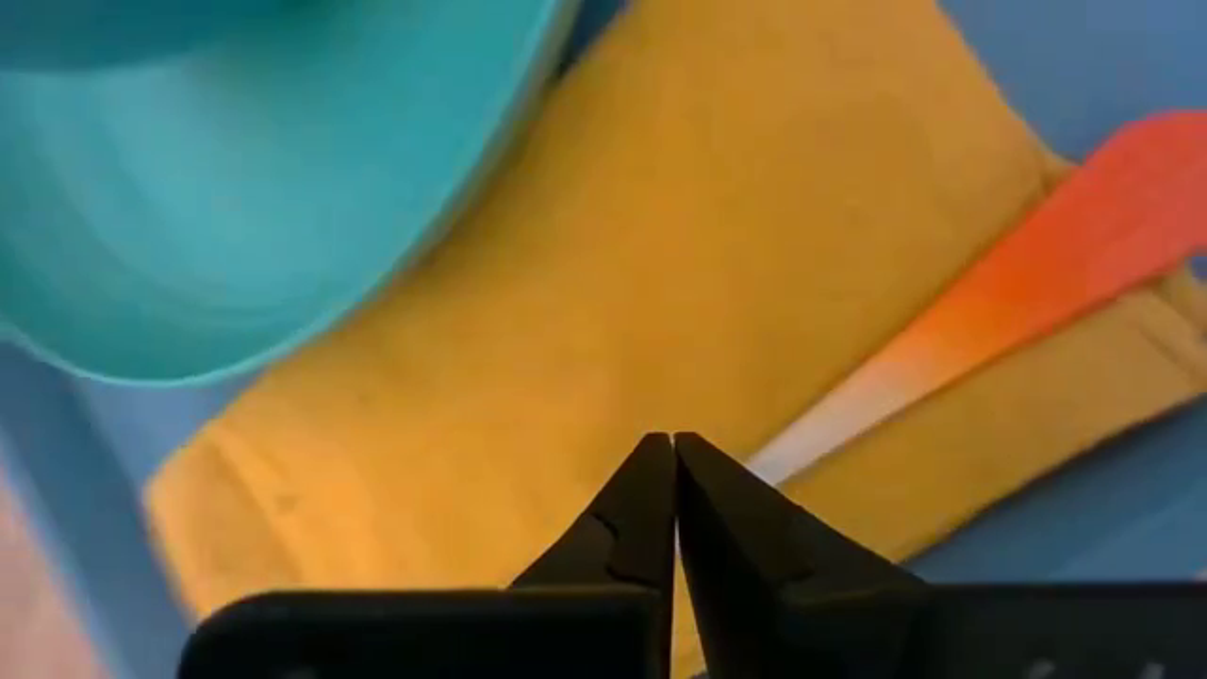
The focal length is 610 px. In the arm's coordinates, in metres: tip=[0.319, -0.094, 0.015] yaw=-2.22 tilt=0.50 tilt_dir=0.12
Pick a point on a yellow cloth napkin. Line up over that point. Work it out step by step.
Yellow cloth napkin: at (777, 161)
Where the gripper would land: (678, 445)
Offset right in the picture ≈ 0.019 m
Offset up in the picture ≈ 0.052 m
Picture right, in the arm's axes = (cos(yaw), sin(yaw)) = (cos(-2.22), sin(-2.22)) = (-0.605, -0.797)
Picture up, in the arm's axes = (-sin(yaw), cos(yaw)) = (0.797, -0.605)
Move = offset right · picture right + offset up · picture up = 0.019 · (-0.605, -0.797) + 0.052 · (0.797, -0.605) = (0.030, -0.047) m
Target = tip + move = (0.319, -0.094) + (0.030, -0.047) = (0.349, -0.141) m
Length of the move = √(0.030² + (-0.047)²) = 0.056 m
Lined up to begin with (within 0.02 m)? 0.056 ≥ 0.02, so no
